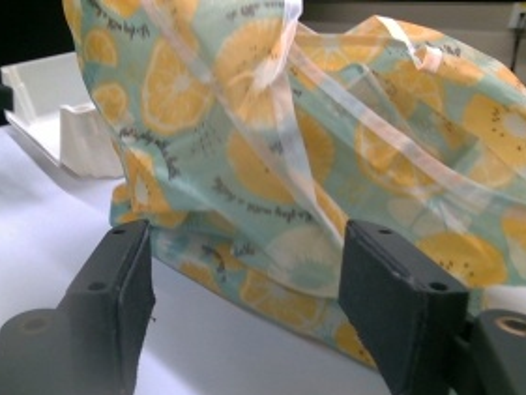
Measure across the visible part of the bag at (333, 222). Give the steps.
Actual size: about 16.0 cm
Opposite edges: (324, 342), (348, 32)
Size in the image = sqrt((348 - 324)^2 + (342 - 32)^2) = 311 px
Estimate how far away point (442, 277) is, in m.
0.072
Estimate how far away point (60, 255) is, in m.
0.314
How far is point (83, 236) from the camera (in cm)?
33.3
